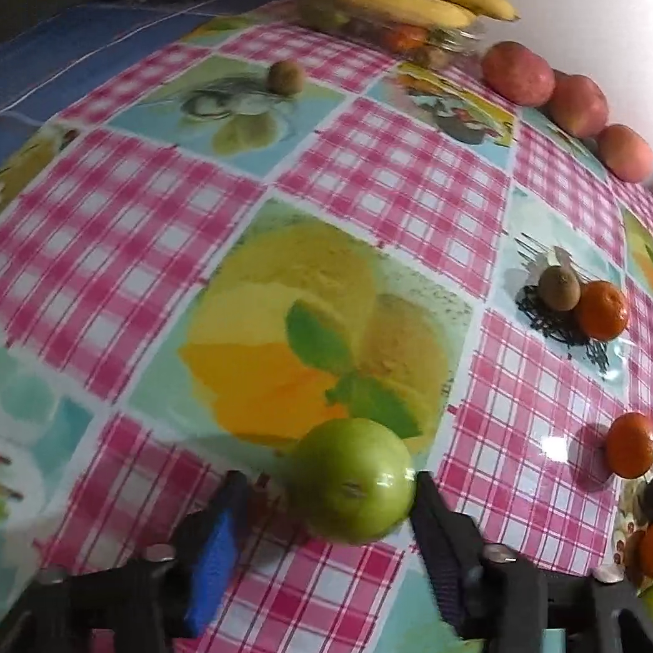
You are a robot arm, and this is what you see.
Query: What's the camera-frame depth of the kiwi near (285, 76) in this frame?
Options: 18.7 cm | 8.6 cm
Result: 18.7 cm
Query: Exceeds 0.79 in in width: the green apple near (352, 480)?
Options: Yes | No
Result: Yes
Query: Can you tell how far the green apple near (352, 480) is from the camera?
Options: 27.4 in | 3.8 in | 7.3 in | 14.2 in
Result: 3.8 in
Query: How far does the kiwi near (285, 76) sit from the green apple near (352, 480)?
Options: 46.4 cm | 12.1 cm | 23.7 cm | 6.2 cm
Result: 23.7 cm
